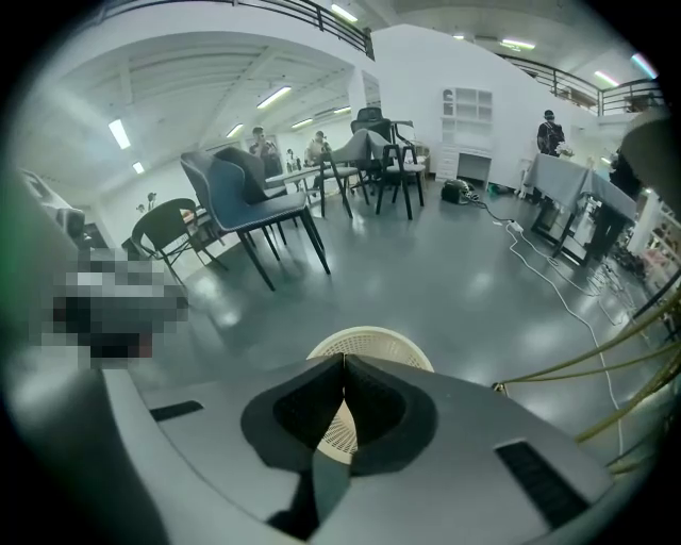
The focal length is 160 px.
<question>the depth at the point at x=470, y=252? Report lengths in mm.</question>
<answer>~946mm</answer>
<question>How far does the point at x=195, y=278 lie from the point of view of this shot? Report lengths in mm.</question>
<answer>~1241mm</answer>
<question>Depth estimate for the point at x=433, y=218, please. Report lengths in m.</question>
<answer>~1.383m</answer>
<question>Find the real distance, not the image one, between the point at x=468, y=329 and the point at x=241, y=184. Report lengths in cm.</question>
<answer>~146.6cm</answer>
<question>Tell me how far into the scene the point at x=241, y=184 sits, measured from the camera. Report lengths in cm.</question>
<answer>~84.0cm</answer>
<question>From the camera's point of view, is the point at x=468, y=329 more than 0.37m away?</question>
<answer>Yes</answer>
